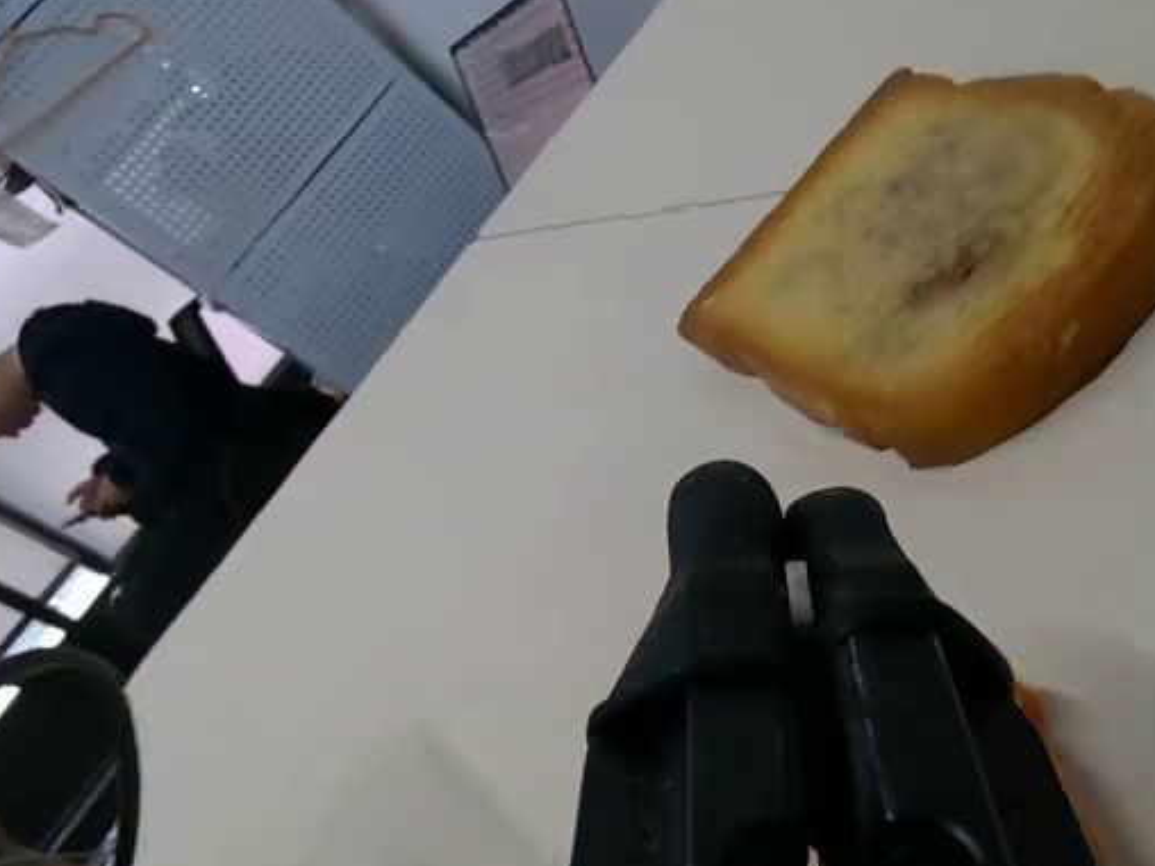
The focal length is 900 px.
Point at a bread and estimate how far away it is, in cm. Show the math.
Pixel: (983, 237)
Edges: (822, 421), (1111, 91)
Apparent span = √((1111 − 822)² + (421 − 91)²) = 439 px
Physical span ≈ 10.2 cm
Depth = focal length × physical span ÷ apparent span = 900 × 10.2 ÷ 439 = 20.9 cm
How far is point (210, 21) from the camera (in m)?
1.25
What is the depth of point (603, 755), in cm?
6.5
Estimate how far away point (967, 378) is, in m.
0.19
